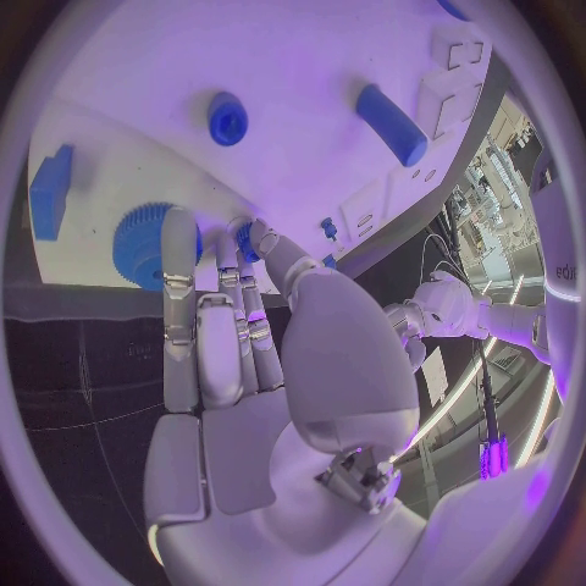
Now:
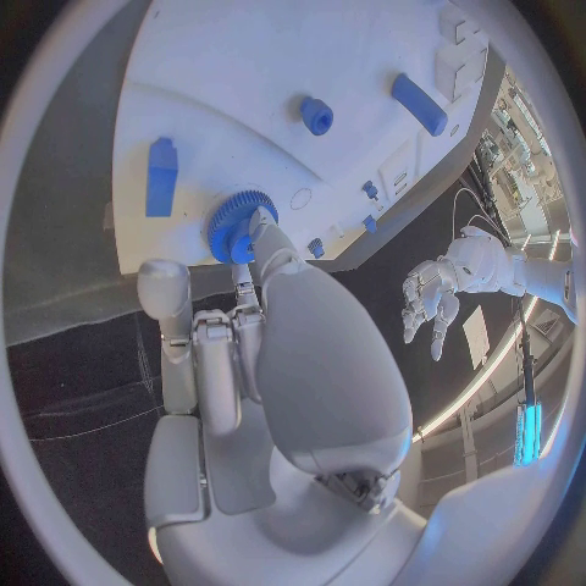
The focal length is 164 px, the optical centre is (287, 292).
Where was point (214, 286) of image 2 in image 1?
[143, 309]
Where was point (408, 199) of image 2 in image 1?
[372, 243]
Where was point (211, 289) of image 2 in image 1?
[141, 313]
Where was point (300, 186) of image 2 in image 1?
[236, 211]
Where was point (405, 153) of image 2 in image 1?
[373, 191]
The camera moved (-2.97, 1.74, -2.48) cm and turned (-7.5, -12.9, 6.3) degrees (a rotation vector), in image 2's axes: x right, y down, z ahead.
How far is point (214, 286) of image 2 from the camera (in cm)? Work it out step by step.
Same point in image 1: (143, 309)
Lens distortion: too large to triangulate
Depth ≈ 20.6 cm
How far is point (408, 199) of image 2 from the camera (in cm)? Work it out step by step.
Same point in image 1: (372, 243)
Lens distortion: too large to triangulate
Depth ≈ 30.7 cm
